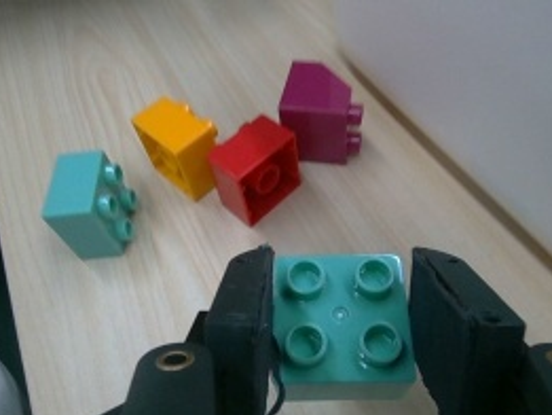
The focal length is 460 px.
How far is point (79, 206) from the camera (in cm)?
16.9
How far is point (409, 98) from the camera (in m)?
0.201
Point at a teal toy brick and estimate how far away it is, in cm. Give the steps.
Position in the image: (341, 301)
Endpoints: (344, 257), (344, 399)
Apparent span = 399 − 257 = 142 px
Real span ≈ 3.4 cm
Depth = focal length × real span / apparent span = 460 × 3.4 / 142 = 11.0 cm
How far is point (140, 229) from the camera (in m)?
0.201
